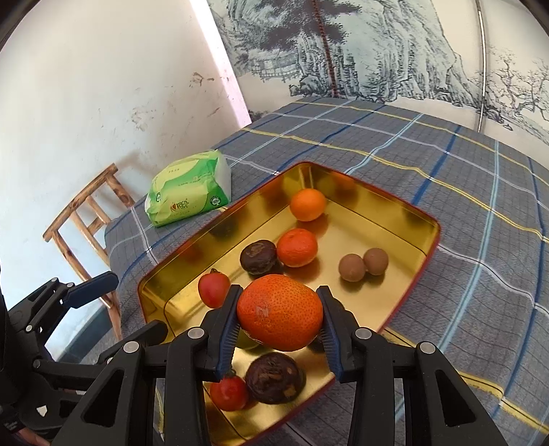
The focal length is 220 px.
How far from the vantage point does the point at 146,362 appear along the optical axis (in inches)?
2.43

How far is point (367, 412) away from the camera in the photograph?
0.040 metres

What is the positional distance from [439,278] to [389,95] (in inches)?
24.66

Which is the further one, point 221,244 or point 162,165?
point 162,165

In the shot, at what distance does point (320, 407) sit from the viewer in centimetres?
12.1

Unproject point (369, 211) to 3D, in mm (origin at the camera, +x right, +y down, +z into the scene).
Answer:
(101, -13, 223)

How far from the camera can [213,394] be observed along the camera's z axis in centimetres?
12.2

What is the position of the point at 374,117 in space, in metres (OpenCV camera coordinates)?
(0.227, -0.246, 0.433)

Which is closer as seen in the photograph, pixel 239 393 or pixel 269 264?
pixel 239 393

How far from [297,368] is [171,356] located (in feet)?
0.344

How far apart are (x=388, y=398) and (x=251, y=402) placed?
0.140 metres

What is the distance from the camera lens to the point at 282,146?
0.409 meters

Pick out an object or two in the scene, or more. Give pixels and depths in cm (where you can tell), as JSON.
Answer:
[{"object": "dark brown wrinkled fruit", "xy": [258, 257], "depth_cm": 20.6}, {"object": "gold-lined tin", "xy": [427, 248]}, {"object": "red tomato", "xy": [213, 289], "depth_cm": 18.9}, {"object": "grey plaid tablecloth", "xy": [476, 212]}]

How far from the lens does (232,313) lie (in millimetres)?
93

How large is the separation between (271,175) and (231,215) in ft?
0.454

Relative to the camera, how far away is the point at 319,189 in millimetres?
267

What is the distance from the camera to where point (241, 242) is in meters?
0.257

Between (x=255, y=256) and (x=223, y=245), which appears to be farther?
(x=223, y=245)
